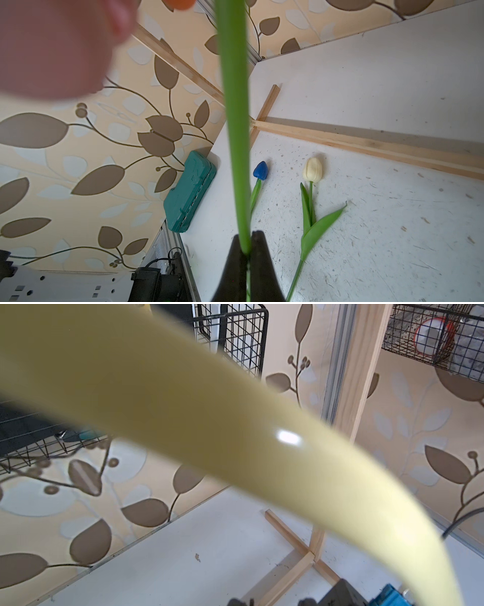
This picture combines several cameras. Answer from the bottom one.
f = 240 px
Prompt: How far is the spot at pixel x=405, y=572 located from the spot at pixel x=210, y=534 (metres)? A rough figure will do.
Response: I get 0.50 m.

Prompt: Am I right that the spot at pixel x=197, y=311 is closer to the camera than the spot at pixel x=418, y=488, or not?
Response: yes

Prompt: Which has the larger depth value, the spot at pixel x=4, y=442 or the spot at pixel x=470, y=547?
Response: The more distant is the spot at pixel x=470, y=547.

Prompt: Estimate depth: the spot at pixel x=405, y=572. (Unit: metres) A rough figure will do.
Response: 0.05 m or so.

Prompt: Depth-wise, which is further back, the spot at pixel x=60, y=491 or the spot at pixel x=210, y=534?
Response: Farther: the spot at pixel x=210, y=534

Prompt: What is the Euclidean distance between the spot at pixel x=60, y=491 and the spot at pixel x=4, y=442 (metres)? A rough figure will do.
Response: Close to 0.25 m.

